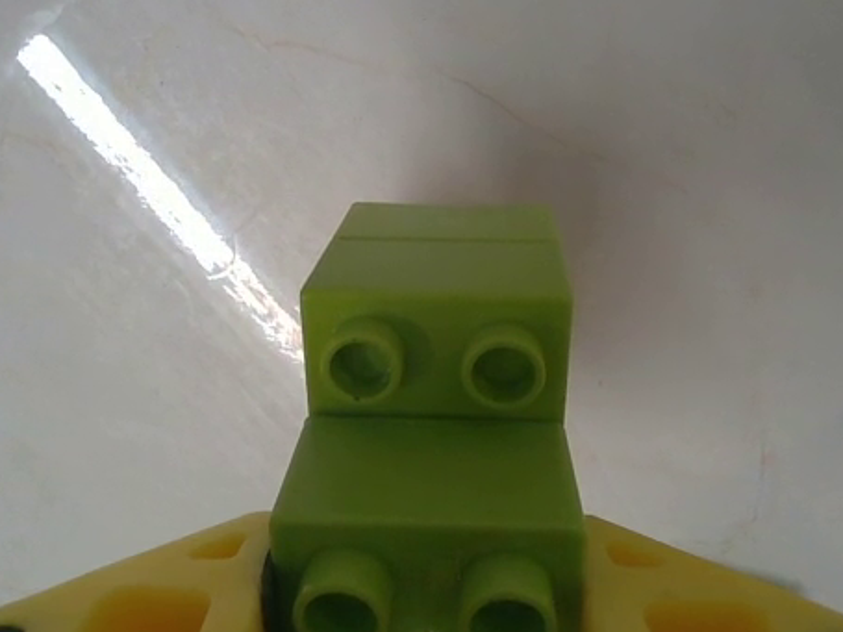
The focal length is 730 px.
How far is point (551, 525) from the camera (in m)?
0.074
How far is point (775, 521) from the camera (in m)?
0.179
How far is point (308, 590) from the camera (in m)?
0.072
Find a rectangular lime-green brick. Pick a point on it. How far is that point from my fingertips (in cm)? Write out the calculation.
Where the fingertips would meet: pixel (425, 549), depth ~ 9.4 cm
Rectangular lime-green brick: pixel (428, 534), depth ~ 7.4 cm
Ahead = object depth - fingertip depth = 7.4 - 9.4 = -2.0 cm
Right of the fingertips ~ 0.0 cm
Down from the fingertips ~ -0.9 cm
Straight-line distance = sqrt(ahead**2 + right**2 + down**2) = sqrt((-2.0)**2 + 0.0**2 + (-0.9)**2) = 2.2 cm
